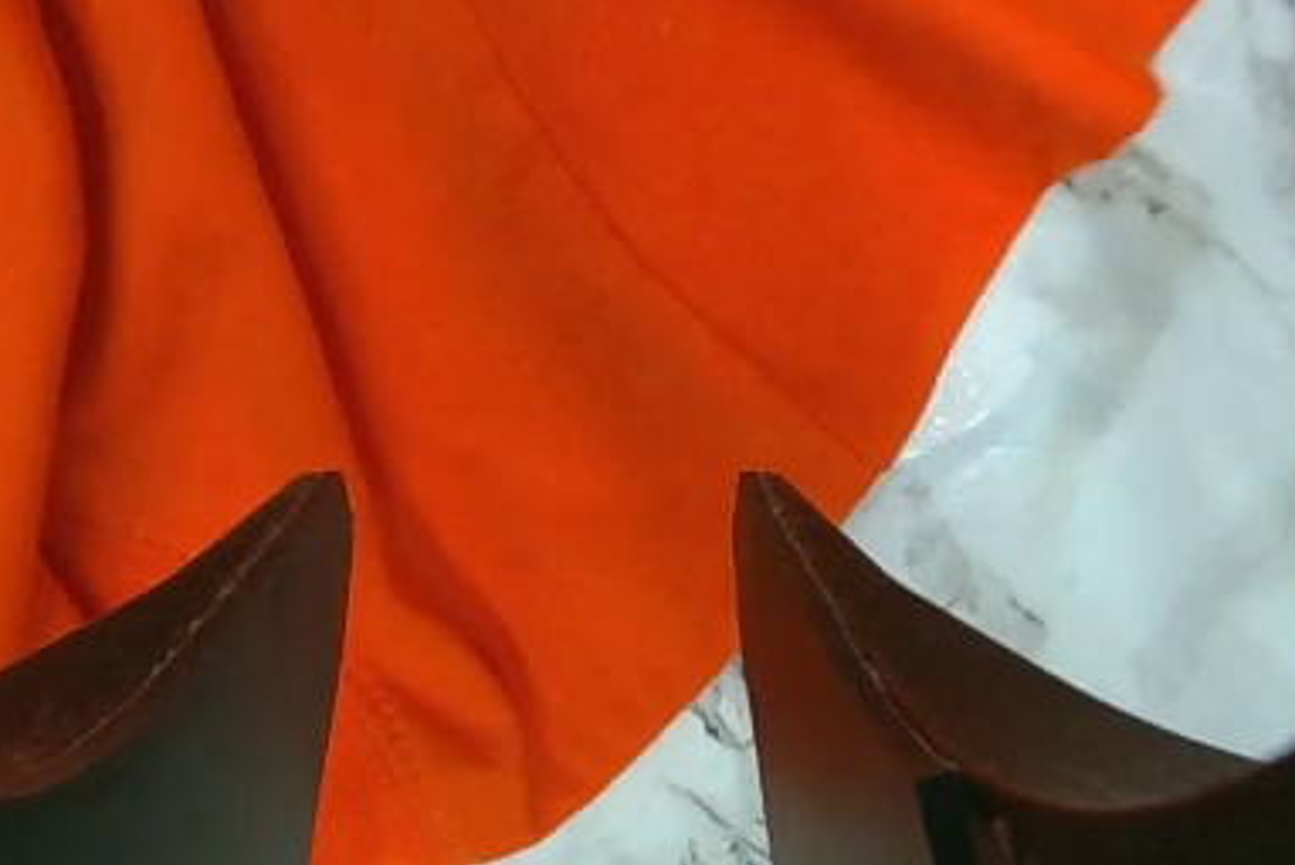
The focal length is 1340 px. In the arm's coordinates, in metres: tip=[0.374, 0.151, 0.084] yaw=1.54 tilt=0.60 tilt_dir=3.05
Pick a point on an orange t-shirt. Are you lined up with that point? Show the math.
Orange t-shirt: at (164, 8)
Where the gripper would land if lowered straight down: (538, 337)
Gap right in the image ≈ -0.053 m
Gap up in the image ≈ 0.052 m
Image right, in the arm's axes = (cos(yaw), sin(yaw)) = (cos(1.54), sin(1.54)) = (0.031, 1.000)
Image up, in the arm's axes = (-sin(yaw), cos(yaw)) = (-1.000, 0.031)
Move = gap right * image right + gap up * image up = -0.053 * (0.031, 1.000) + 0.052 * (-1.000, 0.031) = (-0.054, -0.051) m
Target = tip + move = (0.374, 0.151) + (-0.054, -0.051) = (0.320, 0.100) m
Length of the move = sqrt((-0.054)^2 + (-0.051)^2) = 0.074 m
Lined up (within 0.02 m)? 0.074 >= 0.02, so no
